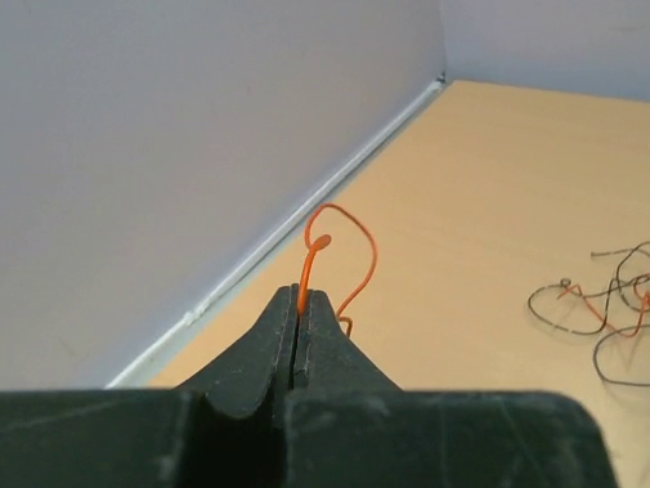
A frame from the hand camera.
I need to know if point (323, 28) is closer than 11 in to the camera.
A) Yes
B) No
B) No
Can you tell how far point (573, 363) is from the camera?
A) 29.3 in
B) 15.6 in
B) 15.6 in
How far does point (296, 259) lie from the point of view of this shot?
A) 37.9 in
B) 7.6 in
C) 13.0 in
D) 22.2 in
D) 22.2 in
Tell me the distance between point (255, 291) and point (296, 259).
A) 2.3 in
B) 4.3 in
A) 2.3 in
